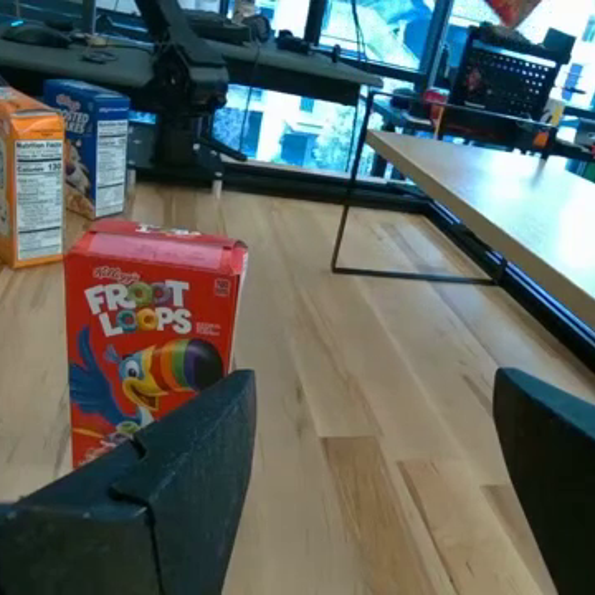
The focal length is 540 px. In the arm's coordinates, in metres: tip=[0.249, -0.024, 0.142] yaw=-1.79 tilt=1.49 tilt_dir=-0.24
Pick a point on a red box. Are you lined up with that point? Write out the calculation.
Red box: pixel (152, 280)
Where the gripper would land if lowered straight down: below the image
Error right in the image ≈ -0.078 m
Error up in the image ≈ 0.118 m
Image right, in the arm's axes = (cos(yaw), sin(yaw)) = (cos(-1.79), sin(-1.79)) = (-0.217, -0.976)
Image up, in the arm's axes = (-sin(yaw), cos(yaw)) = (0.976, -0.217)
Move = error right × image right + error up × image up = -0.078 × (-0.217, -0.976) + 0.118 × (0.976, -0.217) = (0.132, 0.051) m
Goal = tip + move = (0.249, -0.024) + (0.132, 0.051) = (0.381, 0.027) m
Length of the move = √(0.132² + 0.051²) = 0.142 m
Lined up (within 0.02 m)? 0.142 ≥ 0.02, so no
